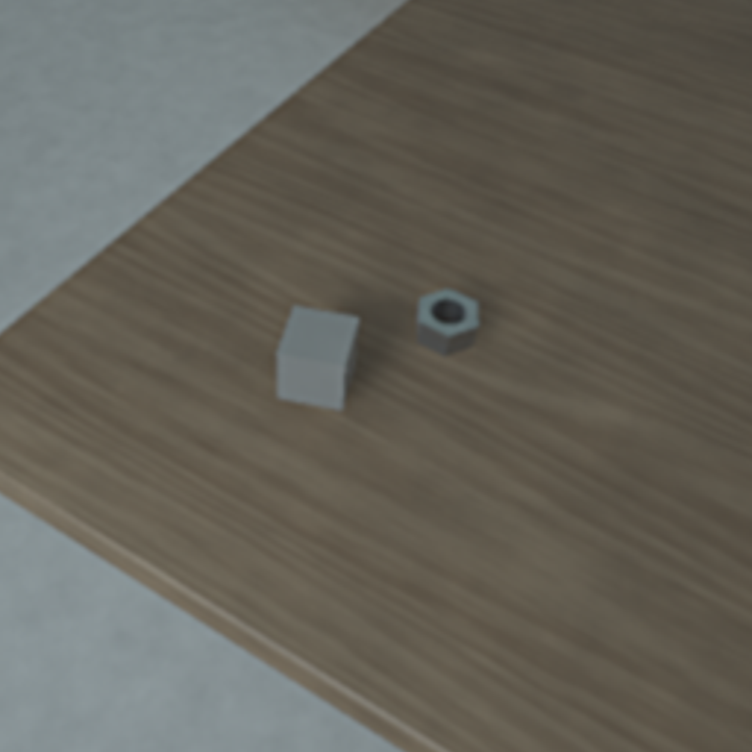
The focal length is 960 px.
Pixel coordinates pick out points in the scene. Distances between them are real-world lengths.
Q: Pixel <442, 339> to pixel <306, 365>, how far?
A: About 10.1 cm
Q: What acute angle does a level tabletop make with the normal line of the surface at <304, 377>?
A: About 0°
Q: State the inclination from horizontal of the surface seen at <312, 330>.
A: About 0°
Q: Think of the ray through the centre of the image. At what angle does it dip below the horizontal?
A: About 49°
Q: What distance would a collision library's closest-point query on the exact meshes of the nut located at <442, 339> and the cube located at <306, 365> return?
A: About 4.5 cm
